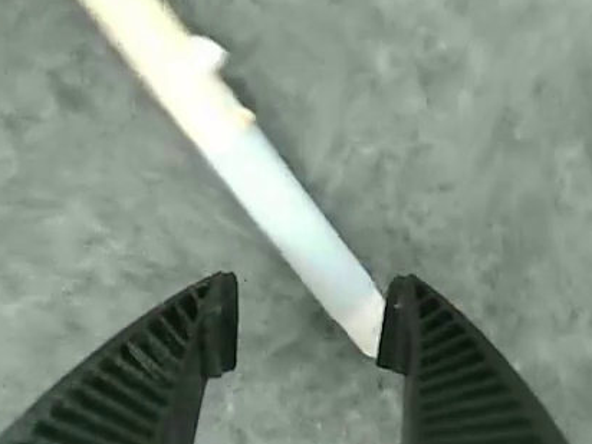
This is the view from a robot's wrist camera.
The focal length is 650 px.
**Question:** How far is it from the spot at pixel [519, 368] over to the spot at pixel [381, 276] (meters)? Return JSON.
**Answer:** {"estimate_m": 0.043}

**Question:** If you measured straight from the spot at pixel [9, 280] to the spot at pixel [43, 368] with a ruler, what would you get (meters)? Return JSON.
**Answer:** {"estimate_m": 0.022}

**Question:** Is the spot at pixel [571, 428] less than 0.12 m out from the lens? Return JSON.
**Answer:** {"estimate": false}

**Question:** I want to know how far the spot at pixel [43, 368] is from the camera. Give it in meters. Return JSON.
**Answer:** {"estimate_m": 0.147}

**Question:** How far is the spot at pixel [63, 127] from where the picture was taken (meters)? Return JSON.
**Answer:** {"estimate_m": 0.132}

